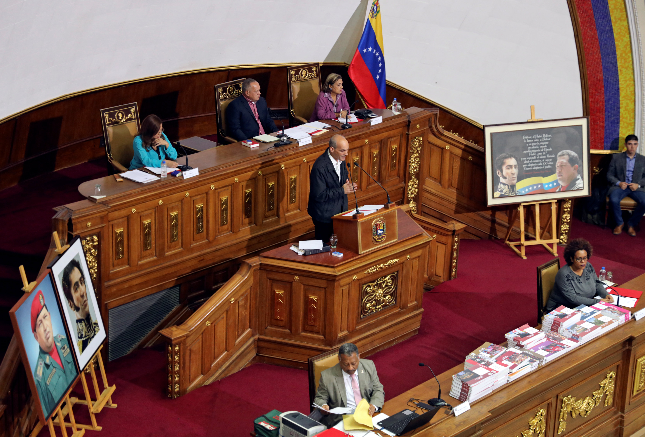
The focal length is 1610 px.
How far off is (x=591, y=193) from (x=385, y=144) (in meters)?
3.71

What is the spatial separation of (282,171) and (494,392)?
4403 millimetres

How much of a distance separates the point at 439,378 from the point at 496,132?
21.0 ft

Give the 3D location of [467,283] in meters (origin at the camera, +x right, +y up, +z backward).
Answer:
(1.37, -0.61, -15.26)

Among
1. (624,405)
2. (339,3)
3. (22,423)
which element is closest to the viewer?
(22,423)

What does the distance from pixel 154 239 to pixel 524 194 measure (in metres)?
5.36

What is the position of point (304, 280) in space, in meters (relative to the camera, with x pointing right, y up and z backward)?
(-0.13, -0.47, -12.09)

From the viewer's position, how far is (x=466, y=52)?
62.5 ft

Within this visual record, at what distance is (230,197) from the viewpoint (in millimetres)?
13117

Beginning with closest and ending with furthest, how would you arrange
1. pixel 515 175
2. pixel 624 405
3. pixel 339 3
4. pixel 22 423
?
1. pixel 22 423
2. pixel 624 405
3. pixel 515 175
4. pixel 339 3

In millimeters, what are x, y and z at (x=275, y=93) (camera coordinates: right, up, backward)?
(-586, 1568, -20203)

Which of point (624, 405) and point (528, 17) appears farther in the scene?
point (528, 17)

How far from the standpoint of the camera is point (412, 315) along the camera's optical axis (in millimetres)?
13437

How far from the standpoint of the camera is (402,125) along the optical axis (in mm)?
15703

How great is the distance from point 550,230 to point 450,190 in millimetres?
1133

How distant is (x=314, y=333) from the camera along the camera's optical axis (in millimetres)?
12406

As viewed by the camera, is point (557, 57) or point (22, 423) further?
point (557, 57)

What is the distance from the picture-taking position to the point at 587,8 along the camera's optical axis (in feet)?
57.2

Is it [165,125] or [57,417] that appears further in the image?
[165,125]

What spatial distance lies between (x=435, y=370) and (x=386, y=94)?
8437 millimetres

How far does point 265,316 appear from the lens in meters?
12.6

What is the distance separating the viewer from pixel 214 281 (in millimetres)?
13375

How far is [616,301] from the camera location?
12484mm
